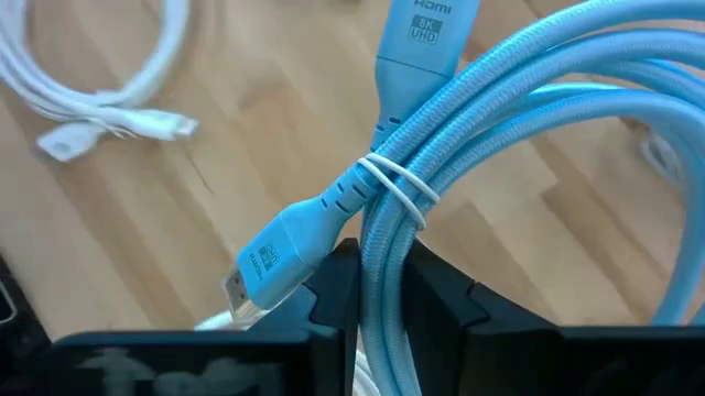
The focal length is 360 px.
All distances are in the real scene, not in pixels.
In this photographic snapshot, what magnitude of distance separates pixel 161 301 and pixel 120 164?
9.3 cm

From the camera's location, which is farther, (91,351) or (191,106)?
(191,106)

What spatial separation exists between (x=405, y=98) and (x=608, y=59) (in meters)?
0.06

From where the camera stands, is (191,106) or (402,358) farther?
(191,106)

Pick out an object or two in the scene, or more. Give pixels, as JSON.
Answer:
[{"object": "bundled light-blue HDMI cable", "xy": [463, 143]}]

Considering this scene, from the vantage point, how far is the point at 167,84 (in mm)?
228

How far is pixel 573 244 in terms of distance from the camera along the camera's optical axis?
7.41 inches

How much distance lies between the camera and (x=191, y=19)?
225 mm

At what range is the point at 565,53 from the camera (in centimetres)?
9.1

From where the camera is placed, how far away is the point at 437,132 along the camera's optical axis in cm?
9.2

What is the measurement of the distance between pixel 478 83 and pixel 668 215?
16.4cm

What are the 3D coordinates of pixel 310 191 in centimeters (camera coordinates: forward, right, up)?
(21.2, -2.5, 0.2)

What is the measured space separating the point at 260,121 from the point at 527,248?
16.8cm

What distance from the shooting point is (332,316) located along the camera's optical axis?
62mm

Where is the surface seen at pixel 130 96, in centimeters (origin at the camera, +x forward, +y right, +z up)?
(21.8, -13.6, 6.1)

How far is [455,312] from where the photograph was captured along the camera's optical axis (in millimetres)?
64

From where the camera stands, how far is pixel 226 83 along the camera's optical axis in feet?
0.72

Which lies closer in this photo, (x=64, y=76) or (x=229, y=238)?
(x=229, y=238)
